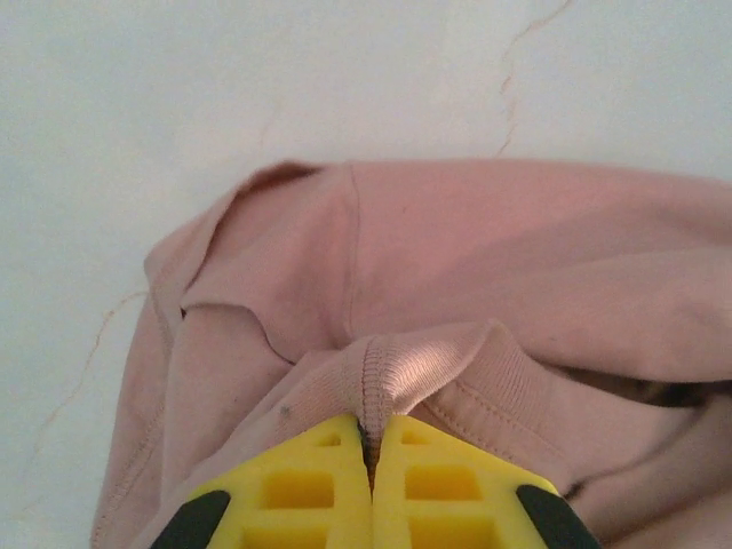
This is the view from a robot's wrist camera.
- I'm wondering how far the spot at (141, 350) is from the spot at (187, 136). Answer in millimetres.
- Somewhere around 106 millimetres.
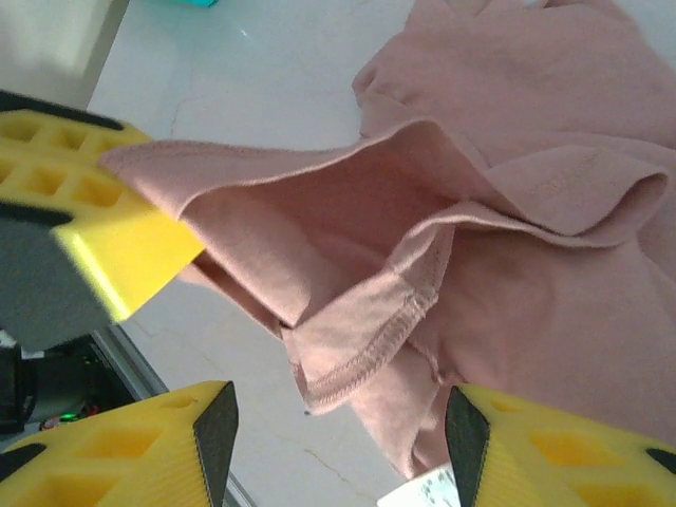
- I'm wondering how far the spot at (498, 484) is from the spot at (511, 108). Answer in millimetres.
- Somewhere around 208 millimetres.
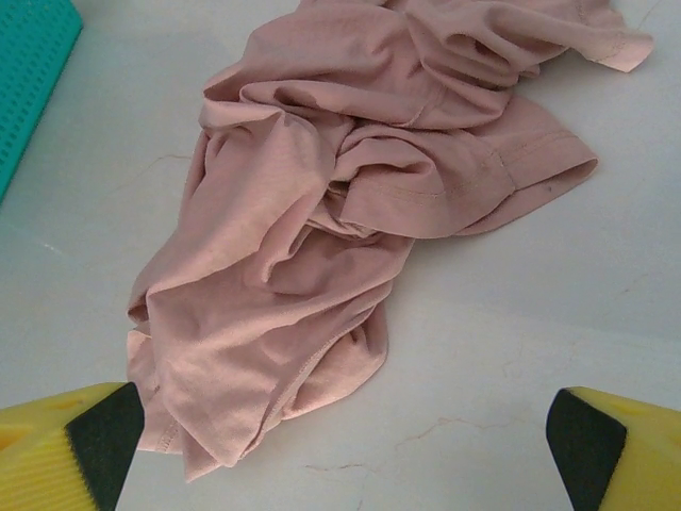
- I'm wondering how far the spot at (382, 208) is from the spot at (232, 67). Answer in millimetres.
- Somewhere around 123 millimetres.
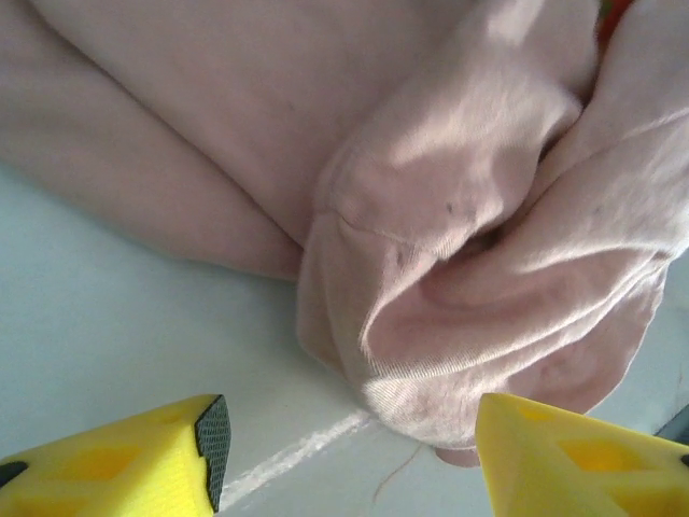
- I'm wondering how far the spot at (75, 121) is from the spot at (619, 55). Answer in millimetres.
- Somewhere around 154 millimetres.
